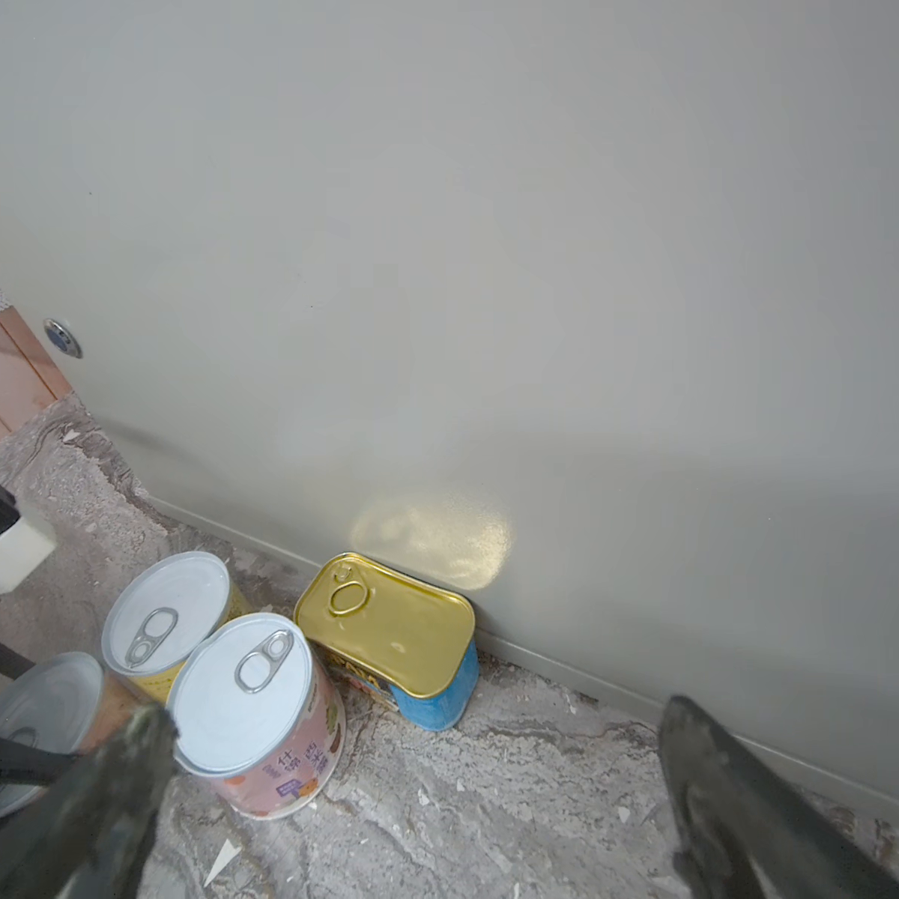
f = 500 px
1. In the left-right direction, how far is the silver-topped can at x=42, y=705 from the fingers? Use m. Number only. Use signs: + is right.
-0.189
2. Do you know how far the fingertips are from the yellow can at x=171, y=615? Use m. Number only.
0.244
3. how far do the fingers have to go forward to get to the gold-topped tin at x=388, y=622
Use m. Number only.
0.141
4. Test item: indicate whether the pink can at x=248, y=684 is located left or right of the gripper.
left
5. Determine the left-right offset of the gold-topped tin at x=388, y=622 from the fingertips. Use m. Number only. Positive means right.
-0.010
6. How much further along its pointing direction must the tool tip go to reach the level of the pink can at x=248, y=684? Use m. Number only.
0.113
